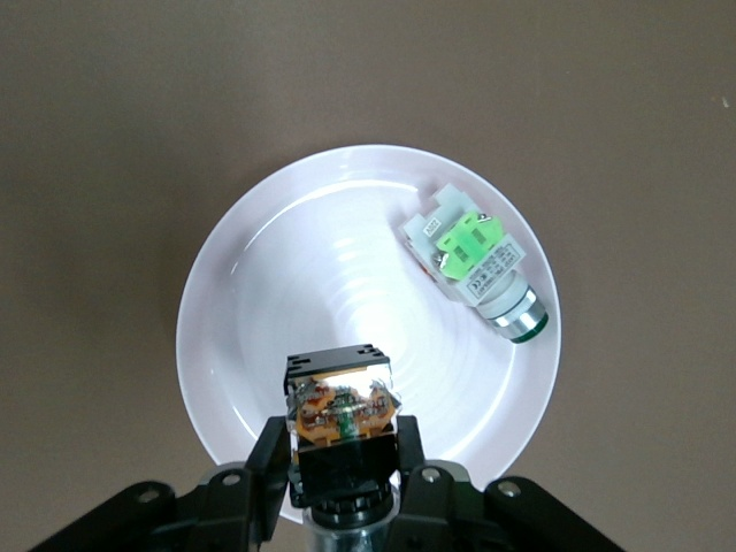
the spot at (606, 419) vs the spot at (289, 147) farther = spot at (606, 419)
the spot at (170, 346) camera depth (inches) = 8.2
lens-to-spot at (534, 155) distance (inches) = 9.4
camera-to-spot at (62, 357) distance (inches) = 7.9
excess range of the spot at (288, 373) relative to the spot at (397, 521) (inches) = 1.9
